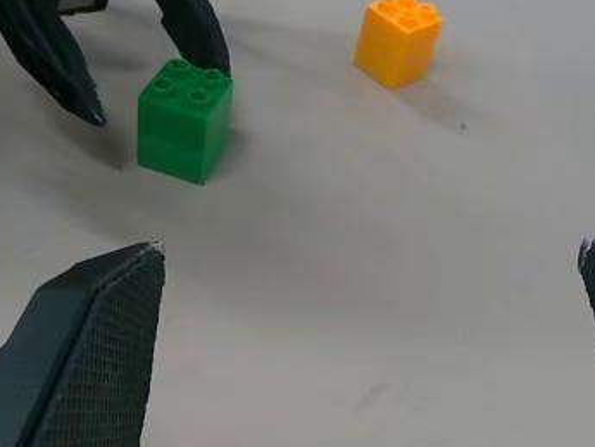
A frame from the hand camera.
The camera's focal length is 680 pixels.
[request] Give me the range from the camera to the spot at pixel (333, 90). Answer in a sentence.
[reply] Looking through the camera, the spot at pixel (333, 90) is about 34.7 centimetres away.
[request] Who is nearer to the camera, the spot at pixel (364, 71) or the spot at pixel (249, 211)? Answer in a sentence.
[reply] In the comparison between the spot at pixel (364, 71) and the spot at pixel (249, 211), the closer to the camera is the spot at pixel (249, 211).
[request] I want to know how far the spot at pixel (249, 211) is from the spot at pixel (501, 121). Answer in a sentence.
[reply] distance from the spot at pixel (249, 211) to the spot at pixel (501, 121) is roughly 15.7 centimetres
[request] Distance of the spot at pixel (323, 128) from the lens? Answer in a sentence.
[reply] From where the picture was taken, the spot at pixel (323, 128) is about 32.3 centimetres away.
